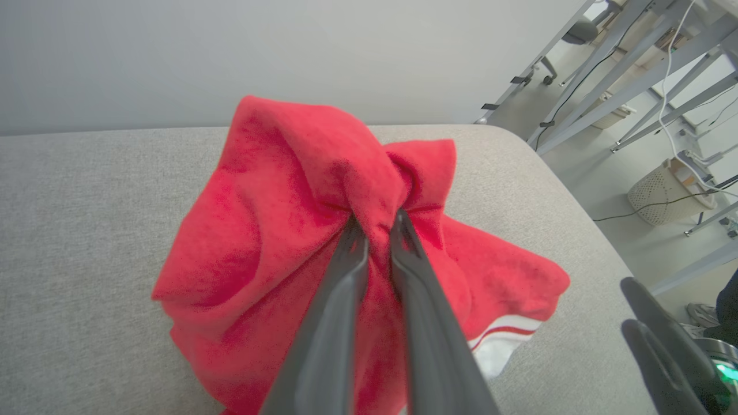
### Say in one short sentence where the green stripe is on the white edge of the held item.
The stripe on the white edge is red, not green.

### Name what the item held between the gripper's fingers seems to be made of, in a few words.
Soft, fuzzy fabric

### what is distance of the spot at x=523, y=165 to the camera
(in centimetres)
56.6

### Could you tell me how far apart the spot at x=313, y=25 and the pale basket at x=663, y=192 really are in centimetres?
227.8

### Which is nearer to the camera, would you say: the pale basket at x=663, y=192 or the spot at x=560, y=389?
spot at x=560, y=389

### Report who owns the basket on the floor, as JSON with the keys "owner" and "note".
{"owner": null, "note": "The photo can't show who owns the basket."}

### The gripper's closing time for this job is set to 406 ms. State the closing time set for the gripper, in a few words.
406 ms

